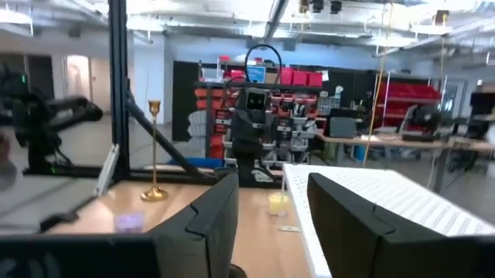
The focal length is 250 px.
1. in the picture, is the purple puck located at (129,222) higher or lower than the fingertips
Lower
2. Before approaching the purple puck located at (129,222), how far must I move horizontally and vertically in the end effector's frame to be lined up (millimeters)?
Left by 223mm / down by 236mm
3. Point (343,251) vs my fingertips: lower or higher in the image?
Lower
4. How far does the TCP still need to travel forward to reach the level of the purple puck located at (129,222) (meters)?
About 0.265m
